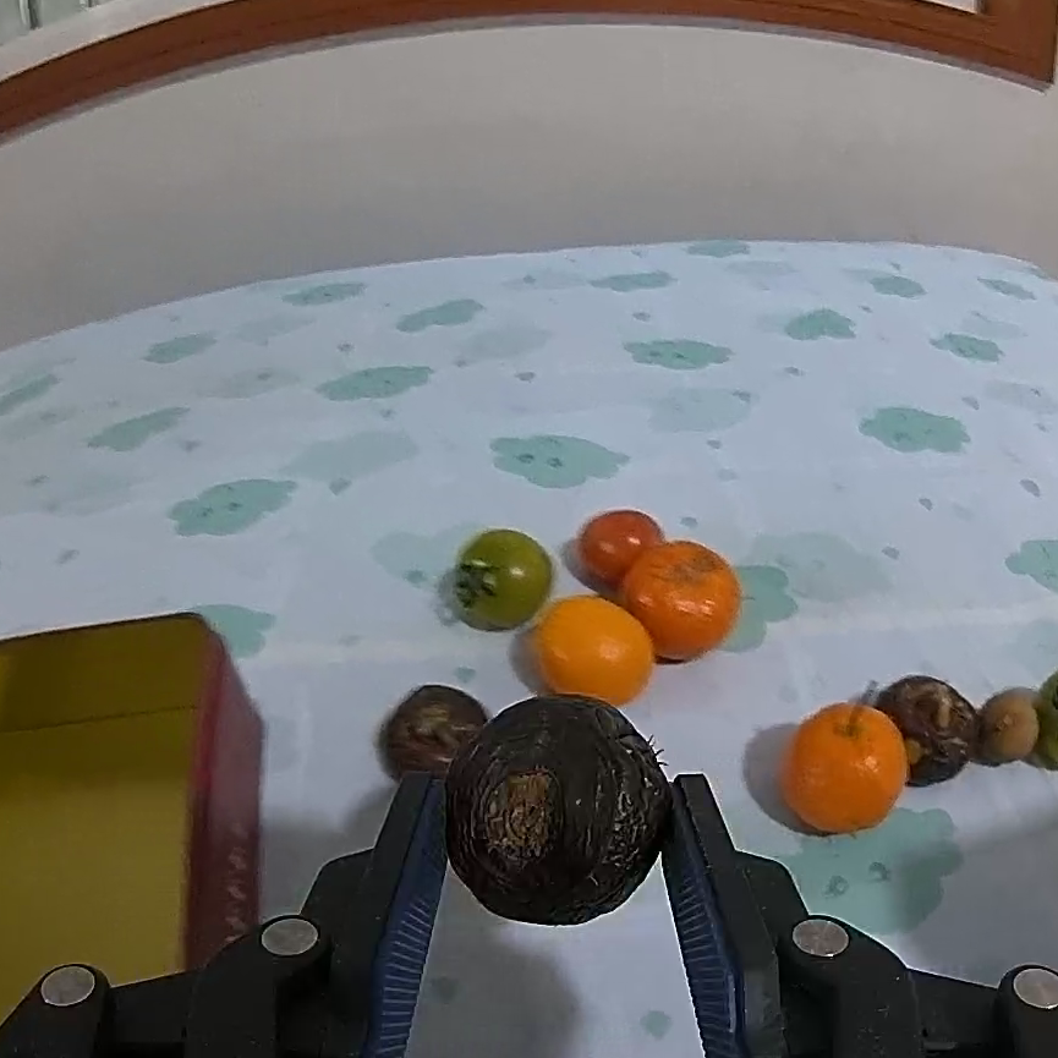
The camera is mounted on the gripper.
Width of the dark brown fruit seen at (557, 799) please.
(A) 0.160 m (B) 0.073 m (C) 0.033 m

(C) 0.033 m

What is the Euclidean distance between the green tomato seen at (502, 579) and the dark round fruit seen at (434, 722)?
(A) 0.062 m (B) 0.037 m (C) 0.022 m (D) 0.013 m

(A) 0.062 m

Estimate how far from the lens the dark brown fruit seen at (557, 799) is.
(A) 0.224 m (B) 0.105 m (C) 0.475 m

(B) 0.105 m

